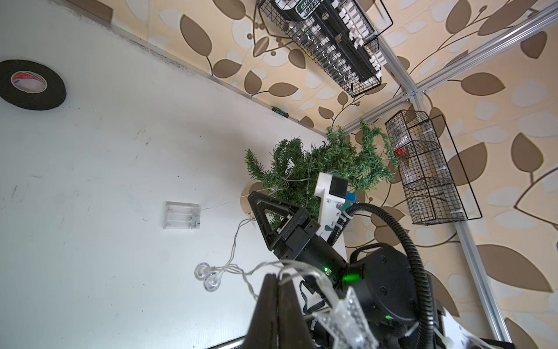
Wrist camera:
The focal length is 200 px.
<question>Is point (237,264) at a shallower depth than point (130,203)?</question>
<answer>No</answer>
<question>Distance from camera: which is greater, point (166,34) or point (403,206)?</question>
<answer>Point (403,206) sits farther back.</answer>
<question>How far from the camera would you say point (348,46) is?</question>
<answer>Somewhere near 0.442 meters.</answer>
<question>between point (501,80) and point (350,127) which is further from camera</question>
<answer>Point (350,127) is further.</answer>
